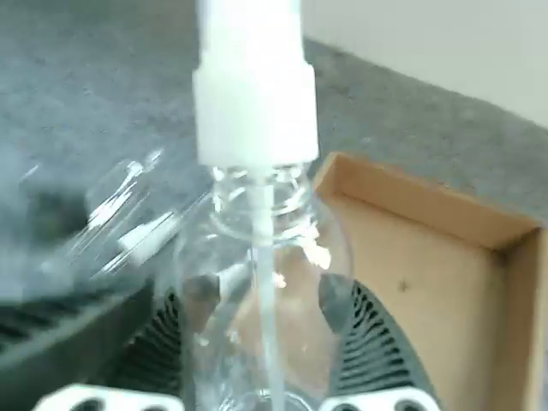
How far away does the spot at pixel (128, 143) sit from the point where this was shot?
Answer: 33.7 cm.
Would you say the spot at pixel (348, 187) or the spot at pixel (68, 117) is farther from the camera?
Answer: The spot at pixel (68, 117).
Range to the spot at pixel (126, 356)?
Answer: 8.1 cm.
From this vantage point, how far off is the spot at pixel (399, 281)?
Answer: 26.4 cm.
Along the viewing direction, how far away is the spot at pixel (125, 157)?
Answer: 32.7 cm.
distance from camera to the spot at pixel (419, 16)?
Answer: 36.9 cm.
